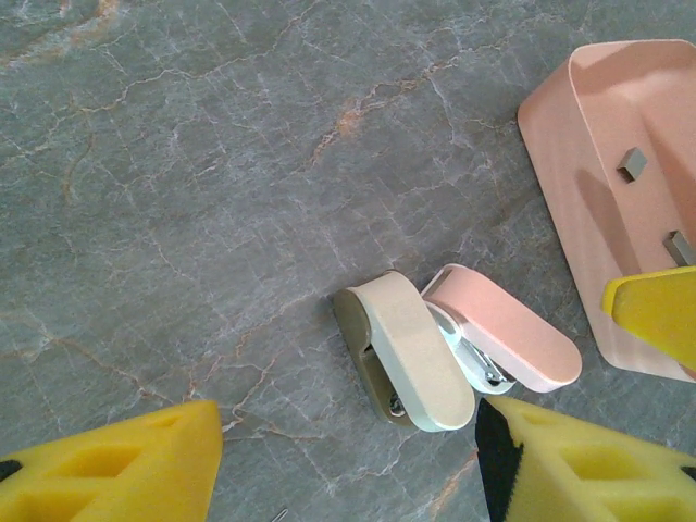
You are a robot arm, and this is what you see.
fingertip distance (the pink tray located at column 576, row 131)	19.5 centimeters
gripper aim correction toward the staples located at column 632, row 164	18.3 centimeters right, then 0.9 centimeters up
